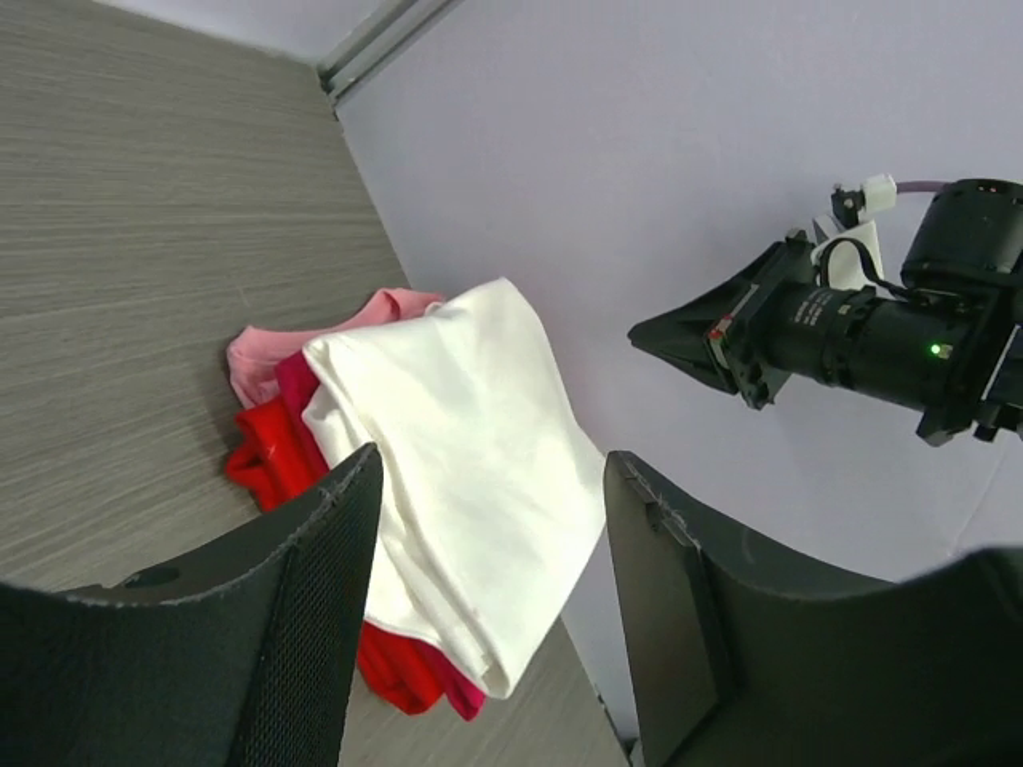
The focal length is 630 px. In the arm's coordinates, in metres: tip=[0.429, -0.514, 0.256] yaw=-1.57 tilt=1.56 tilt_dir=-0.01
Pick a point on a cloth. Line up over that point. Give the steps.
Cloth: pixel (491, 512)
Going straight down, the gripper lands at: (67, 649)
Error right in the image ~ 0.166 m
Error up in the image ~ 0.103 m
Image right, in the arm's axes = (cos(yaw), sin(yaw)) = (cos(-1.57), sin(-1.57)) = (0.001, -1.000)
Image up, in the arm's axes = (-sin(yaw), cos(yaw)) = (1.000, 0.001)
Move = error right * image right + error up * image up = 0.166 * (0.001, -1.000) + 0.103 * (1.000, 0.001) = (0.103, -0.166) m
Goal = tip + move = (0.429, -0.514) + (0.103, -0.166) = (0.532, -0.680) m
Distance to move = sqrt(0.103**2 + (-0.166)**2) = 0.195 m
Lined up before moving (within 0.02 m)? 0.195 >= 0.02, so no
